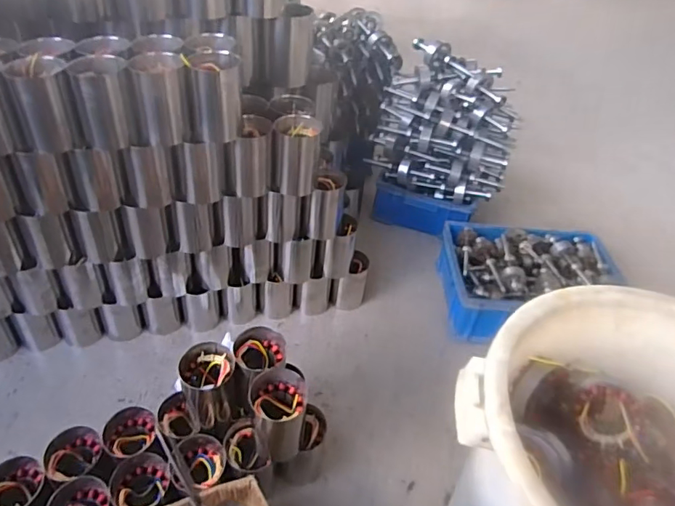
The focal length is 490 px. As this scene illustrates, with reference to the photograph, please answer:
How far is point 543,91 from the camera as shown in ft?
7.230

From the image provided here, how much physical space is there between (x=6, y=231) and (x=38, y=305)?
20.4 centimetres

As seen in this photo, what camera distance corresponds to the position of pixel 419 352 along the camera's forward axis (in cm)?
119.1

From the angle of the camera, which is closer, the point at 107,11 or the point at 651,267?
the point at 107,11

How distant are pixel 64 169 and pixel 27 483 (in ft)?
1.702

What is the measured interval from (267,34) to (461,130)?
537 mm

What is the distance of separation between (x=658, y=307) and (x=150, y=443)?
791 millimetres

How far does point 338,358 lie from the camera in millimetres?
1136

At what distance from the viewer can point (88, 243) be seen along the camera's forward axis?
0.910m

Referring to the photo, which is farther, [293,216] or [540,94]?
[540,94]

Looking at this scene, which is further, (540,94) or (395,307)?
(540,94)

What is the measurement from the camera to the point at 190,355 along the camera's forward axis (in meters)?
0.817

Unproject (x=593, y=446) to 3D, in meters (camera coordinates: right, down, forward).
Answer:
(0.339, 0.256, 0.703)

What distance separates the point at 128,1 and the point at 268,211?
49.1 centimetres

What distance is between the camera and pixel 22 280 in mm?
920

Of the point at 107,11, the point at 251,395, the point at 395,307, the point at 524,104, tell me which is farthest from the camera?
the point at 524,104

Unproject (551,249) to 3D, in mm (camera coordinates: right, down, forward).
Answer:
(505, -13, 1209)

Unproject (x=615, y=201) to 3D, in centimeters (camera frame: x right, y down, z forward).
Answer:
(91.7, -17.5, 169.6)

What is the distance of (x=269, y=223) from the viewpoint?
100.9 cm

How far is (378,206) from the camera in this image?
1.485m

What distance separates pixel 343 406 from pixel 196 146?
0.628 metres

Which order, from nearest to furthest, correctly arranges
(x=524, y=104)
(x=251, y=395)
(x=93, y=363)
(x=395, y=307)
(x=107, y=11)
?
(x=251, y=395)
(x=107, y=11)
(x=93, y=363)
(x=395, y=307)
(x=524, y=104)

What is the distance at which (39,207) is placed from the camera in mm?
828
